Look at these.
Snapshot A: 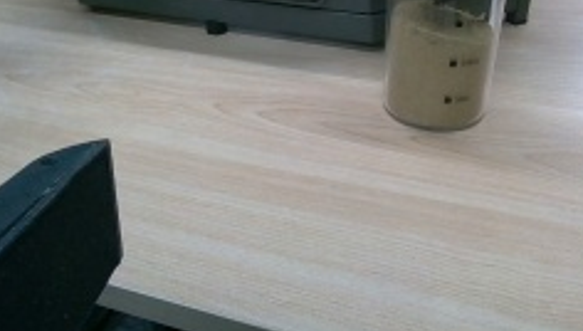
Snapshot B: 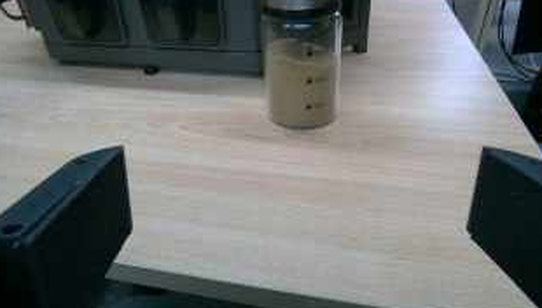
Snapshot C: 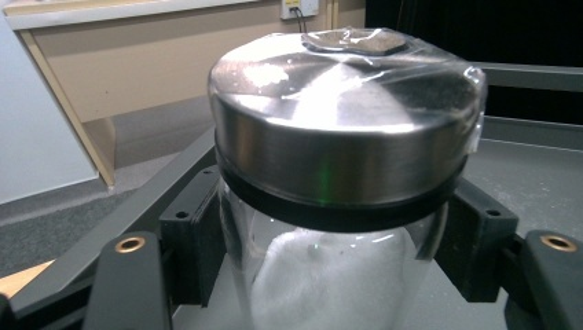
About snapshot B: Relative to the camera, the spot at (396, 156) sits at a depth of 25.2 cm.
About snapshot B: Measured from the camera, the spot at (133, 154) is 26.8 cm away.
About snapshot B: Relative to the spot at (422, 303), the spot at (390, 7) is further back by 38.4 cm.
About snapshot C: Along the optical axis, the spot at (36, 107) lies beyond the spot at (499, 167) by 84.9 cm.
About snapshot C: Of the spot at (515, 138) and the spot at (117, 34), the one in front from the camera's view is the spot at (515, 138).
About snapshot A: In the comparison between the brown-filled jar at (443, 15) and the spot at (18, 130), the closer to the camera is the brown-filled jar at (443, 15).
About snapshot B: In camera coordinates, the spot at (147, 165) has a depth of 25.6 cm.
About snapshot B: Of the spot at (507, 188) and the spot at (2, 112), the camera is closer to the spot at (507, 188).
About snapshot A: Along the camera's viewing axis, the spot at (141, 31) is 39.8 cm out.
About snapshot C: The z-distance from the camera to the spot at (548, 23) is 86.3 cm.
